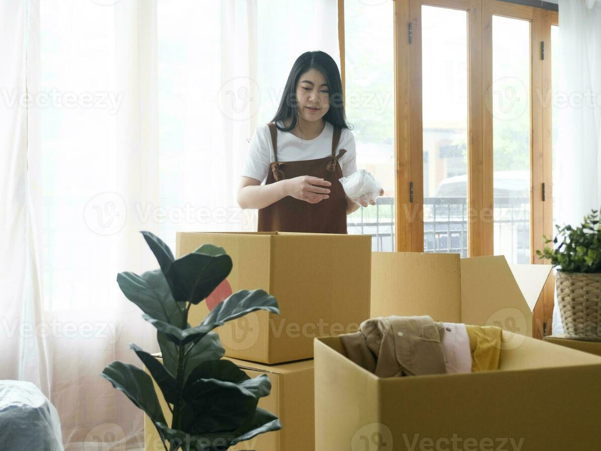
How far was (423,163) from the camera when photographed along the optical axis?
3773mm

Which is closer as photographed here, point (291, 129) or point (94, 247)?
point (291, 129)

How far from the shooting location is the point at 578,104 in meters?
4.22

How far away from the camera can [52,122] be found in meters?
2.63

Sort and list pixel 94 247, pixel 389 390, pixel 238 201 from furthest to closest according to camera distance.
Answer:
1. pixel 94 247
2. pixel 238 201
3. pixel 389 390

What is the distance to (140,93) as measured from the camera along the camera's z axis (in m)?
2.79

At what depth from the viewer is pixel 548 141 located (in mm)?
4290

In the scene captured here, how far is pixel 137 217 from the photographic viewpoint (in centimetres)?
277

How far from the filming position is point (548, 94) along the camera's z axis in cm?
427

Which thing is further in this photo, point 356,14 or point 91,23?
point 356,14

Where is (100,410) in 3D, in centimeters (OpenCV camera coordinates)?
(-90, 83, 267)

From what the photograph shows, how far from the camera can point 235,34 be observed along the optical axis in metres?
3.01

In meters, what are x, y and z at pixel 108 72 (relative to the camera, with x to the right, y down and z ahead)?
(-0.88, -0.71, 2.74)

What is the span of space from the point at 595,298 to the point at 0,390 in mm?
1650

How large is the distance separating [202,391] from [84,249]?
6.27 ft

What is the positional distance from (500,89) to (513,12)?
1.69 ft

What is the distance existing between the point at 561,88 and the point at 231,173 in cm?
254

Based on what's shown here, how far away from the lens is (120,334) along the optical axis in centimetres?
274

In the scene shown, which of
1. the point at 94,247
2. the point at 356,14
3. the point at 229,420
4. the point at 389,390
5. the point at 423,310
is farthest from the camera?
the point at 356,14

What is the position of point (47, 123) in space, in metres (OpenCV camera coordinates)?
(-1.12, -0.45, 2.62)

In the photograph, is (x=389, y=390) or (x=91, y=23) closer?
(x=389, y=390)

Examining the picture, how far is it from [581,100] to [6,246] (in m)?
3.72

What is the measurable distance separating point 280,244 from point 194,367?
1.14 feet
